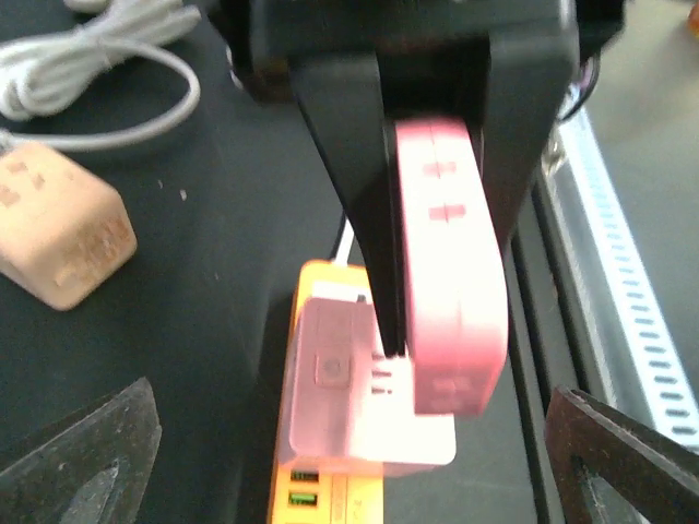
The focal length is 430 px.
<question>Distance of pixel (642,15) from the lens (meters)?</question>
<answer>0.613</answer>
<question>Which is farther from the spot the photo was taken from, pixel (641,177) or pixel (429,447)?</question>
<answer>pixel (641,177)</answer>
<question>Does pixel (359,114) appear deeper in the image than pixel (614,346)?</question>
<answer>No</answer>
